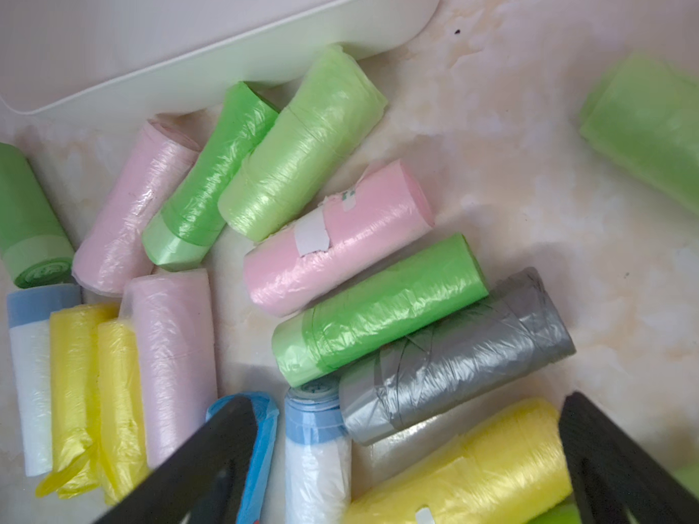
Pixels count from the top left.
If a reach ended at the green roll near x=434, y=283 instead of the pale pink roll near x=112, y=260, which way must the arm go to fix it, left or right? left
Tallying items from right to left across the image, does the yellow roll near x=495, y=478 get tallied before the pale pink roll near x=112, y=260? yes
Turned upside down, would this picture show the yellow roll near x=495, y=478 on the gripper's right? no
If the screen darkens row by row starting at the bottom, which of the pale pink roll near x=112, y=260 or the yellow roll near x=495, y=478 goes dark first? the yellow roll
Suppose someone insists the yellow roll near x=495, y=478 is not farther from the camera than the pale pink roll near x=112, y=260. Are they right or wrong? right
